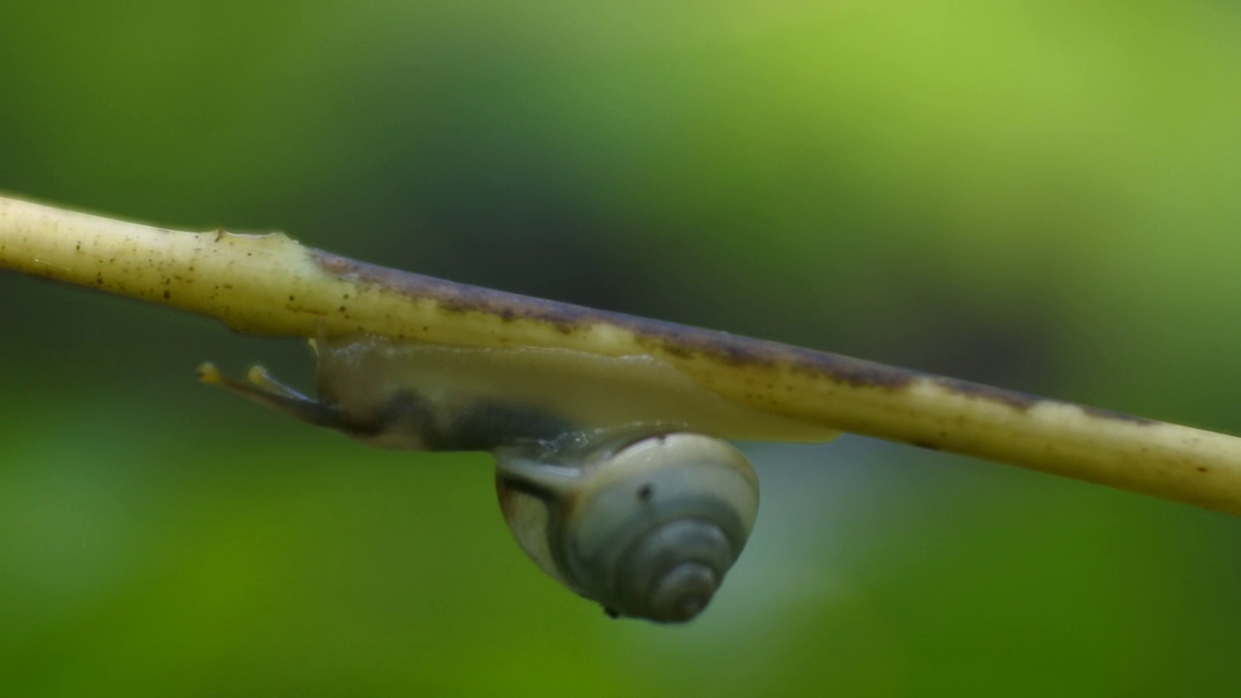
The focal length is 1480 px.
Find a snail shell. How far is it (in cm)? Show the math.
Position in the image: (633, 520)
Edges: (501, 507), (749, 529)
Span in the image = sqrt((749 - 501)^2 + (529 - 507)^2) = 249 px
True span ≈ 1.4 cm
Distance from the camera = focal length * true span / span in the image = 1480 * 1.4 / 249 = 8.3 cm
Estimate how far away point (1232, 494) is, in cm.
7.3
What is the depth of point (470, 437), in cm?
8.9
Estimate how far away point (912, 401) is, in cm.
7.3
